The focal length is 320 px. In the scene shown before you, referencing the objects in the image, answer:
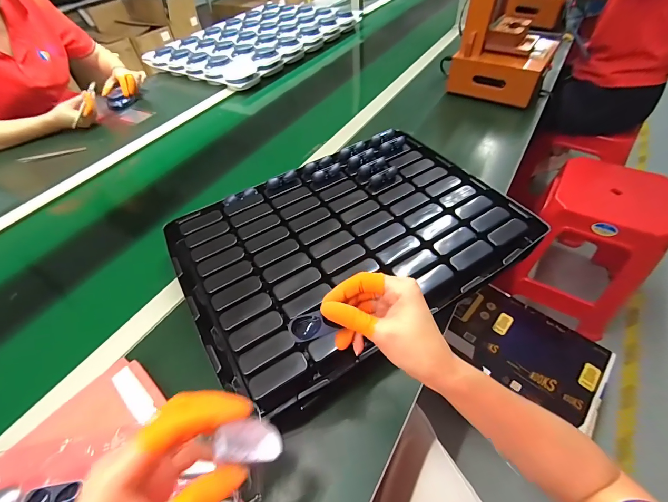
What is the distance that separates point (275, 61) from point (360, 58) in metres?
0.59

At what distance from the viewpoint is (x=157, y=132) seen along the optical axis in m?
0.85

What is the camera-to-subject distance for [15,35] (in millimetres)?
878

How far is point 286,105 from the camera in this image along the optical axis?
4.085 ft

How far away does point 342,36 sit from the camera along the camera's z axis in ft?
3.95

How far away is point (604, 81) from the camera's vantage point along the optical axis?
40.27 inches

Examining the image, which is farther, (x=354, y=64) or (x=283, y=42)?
(x=354, y=64)

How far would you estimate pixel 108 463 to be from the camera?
176 mm

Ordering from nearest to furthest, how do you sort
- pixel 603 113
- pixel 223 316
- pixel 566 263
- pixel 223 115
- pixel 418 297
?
pixel 418 297
pixel 223 316
pixel 223 115
pixel 603 113
pixel 566 263

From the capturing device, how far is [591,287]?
1.32m

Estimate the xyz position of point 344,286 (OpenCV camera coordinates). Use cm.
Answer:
(0.9, 3.1, 27.8)

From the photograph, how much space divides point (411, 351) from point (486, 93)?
76.2 centimetres

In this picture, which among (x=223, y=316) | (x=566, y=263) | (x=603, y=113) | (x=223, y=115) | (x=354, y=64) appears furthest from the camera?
(x=354, y=64)

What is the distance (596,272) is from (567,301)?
0.34 m

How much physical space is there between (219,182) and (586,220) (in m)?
1.02

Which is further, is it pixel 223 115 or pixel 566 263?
pixel 566 263

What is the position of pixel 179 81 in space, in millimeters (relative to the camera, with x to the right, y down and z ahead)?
(-509, -555, 1043)

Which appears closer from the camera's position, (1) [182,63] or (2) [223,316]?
(2) [223,316]

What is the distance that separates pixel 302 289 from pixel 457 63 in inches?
28.22

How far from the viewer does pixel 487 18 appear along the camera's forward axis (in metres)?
0.70

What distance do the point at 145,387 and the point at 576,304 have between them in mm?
1298

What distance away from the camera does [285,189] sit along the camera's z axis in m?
0.54

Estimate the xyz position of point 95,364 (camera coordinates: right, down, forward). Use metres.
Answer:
(-0.308, 0.147, 0.409)
